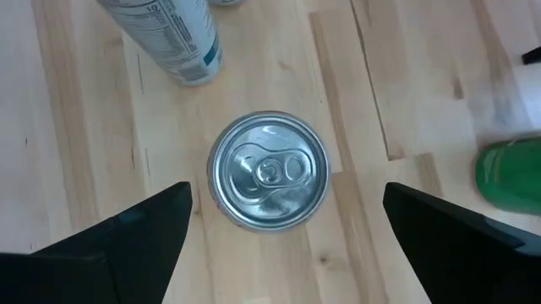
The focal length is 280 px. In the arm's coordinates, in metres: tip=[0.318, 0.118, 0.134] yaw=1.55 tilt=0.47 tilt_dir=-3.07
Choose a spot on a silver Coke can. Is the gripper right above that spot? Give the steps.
Silver Coke can: pixel (269, 171)
Spot straight below the gripper: (293, 192)
Offset right in the picture ≈ -0.011 m
Offset up in the picture ≈ 0.010 m
Picture right, in the arm's axes = (cos(yaw), sin(yaw)) = (cos(1.55), sin(1.55)) = (0.021, 1.000)
Picture up, in the arm's axes = (-sin(yaw), cos(yaw)) = (-1.000, 0.021)
Move = offset right × picture right + offset up × picture up = -0.011 × (0.021, 1.000) + 0.010 × (-1.000, 0.021) = (-0.010, -0.011) m
New position = tip + move = (0.318, 0.118) + (-0.010, -0.011) = (0.308, 0.107) m
Length of the move = √((-0.010)² + (-0.011)²) = 0.015 m
Lined up (within 0.02 m)? 0.015 < 0.02, so yes
